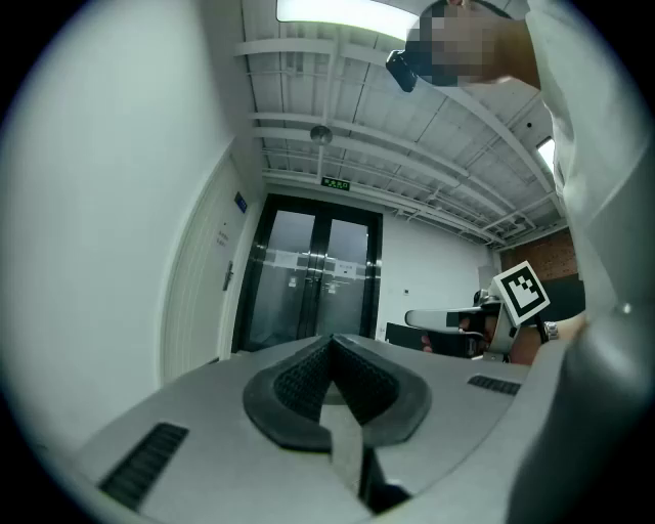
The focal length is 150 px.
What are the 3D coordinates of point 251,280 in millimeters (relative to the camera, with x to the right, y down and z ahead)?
(-1063, 294, 2035)

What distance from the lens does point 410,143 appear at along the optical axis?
120.6 cm

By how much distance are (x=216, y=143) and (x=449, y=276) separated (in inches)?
139.29

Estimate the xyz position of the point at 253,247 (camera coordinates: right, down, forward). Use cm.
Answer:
(-105.0, -18.5, 207.8)

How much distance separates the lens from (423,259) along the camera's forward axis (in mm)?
2312

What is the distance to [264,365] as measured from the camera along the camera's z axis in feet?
0.208

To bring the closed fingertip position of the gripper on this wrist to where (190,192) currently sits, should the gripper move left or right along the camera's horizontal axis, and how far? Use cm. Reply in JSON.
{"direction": "left", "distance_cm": 90.4}

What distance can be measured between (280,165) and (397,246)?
6.959 feet

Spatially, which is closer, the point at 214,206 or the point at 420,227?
the point at 214,206

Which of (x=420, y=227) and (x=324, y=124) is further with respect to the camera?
(x=420, y=227)

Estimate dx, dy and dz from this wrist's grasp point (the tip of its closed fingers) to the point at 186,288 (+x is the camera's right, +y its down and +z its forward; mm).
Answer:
(-1068, 159, 813)

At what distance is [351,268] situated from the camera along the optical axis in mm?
2255

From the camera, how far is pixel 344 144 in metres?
1.376

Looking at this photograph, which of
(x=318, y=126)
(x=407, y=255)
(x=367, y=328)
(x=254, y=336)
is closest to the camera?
(x=318, y=126)

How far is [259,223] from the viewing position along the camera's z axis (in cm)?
215.6

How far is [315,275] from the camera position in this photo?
2.156 metres

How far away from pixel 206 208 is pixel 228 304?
1.081 metres

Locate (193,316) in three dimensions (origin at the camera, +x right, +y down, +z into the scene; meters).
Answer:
(-1.109, 0.475, 1.011)

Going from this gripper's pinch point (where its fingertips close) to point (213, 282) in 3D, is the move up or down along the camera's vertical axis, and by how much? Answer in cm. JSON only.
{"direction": "down", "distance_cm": 16.8}

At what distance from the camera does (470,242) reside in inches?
101.60

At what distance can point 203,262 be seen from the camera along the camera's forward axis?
1.103 metres

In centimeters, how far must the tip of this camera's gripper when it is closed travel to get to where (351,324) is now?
215.4

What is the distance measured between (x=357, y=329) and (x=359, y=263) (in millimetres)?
958

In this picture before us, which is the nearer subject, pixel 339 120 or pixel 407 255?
pixel 339 120

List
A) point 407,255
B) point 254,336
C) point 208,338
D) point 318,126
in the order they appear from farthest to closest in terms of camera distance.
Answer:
point 407,255, point 254,336, point 208,338, point 318,126

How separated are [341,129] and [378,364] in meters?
1.903

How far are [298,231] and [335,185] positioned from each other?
3.092 ft
